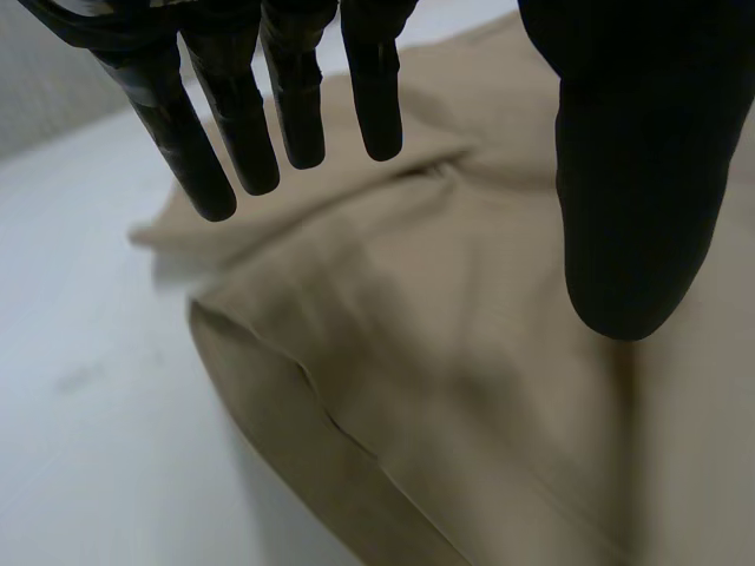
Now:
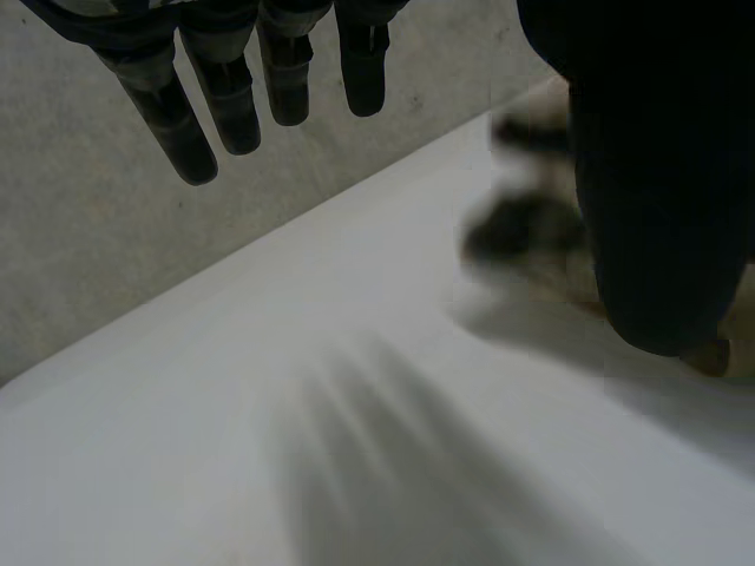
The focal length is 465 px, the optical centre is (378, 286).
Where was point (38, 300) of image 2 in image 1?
out of view
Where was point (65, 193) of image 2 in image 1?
out of view
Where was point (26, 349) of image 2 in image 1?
out of view
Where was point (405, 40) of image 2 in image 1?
out of view
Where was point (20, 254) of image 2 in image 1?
out of view
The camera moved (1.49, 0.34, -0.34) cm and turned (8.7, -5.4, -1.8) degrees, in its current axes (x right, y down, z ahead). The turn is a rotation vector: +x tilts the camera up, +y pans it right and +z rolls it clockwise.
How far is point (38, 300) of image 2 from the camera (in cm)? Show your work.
In image 1: out of view, so can't triangulate
Depth ≈ 64.1 cm
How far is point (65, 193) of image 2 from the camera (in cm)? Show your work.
In image 1: out of view, so can't triangulate
Depth ≈ 62.1 cm
